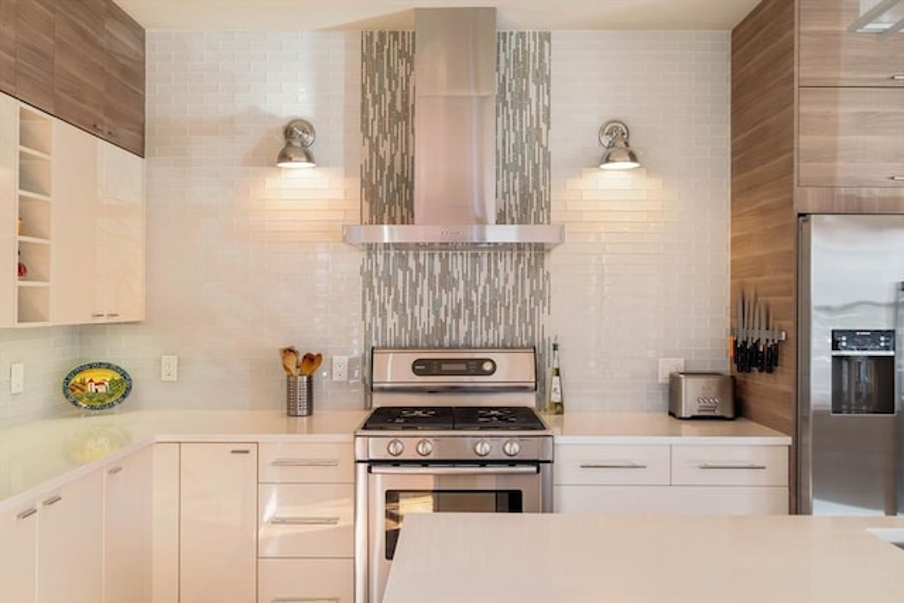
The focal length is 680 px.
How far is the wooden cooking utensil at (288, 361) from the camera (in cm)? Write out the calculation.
Edges: (288, 346), (291, 376)
True size ≈ 13.6 cm
Size in the image = sqrt((291 - 288)^2 + (376 - 346)^2) = 30 px
Distance from the camera = focal length * true size / size in the image = 680 * 13.6 / 30 = 308.3 cm
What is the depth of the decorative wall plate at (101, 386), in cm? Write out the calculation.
Edges: (62, 386), (132, 386)
True size ≈ 31.4 cm
Size in the image = 132 - 62 = 70 px
Distance from the camera = focal length * true size / size in the image = 680 * 31.4 / 70 = 305.0 cm
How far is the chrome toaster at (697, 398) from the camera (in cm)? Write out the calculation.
Edges: (667, 395), (734, 395)
True size ≈ 30.2 cm
Size in the image = 734 - 667 = 67 px
Distance from the camera = focal length * true size / size in the image = 680 * 30.2 / 67 = 306.5 cm
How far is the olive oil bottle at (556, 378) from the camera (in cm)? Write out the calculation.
Edges: (553, 342), (556, 415)
True size ≈ 34.2 cm
Size in the image = sqrt((556 - 553)^2 + (415 - 342)^2) = 73 px
Distance from the camera = focal length * true size / size in the image = 680 * 34.2 / 73 = 318.6 cm
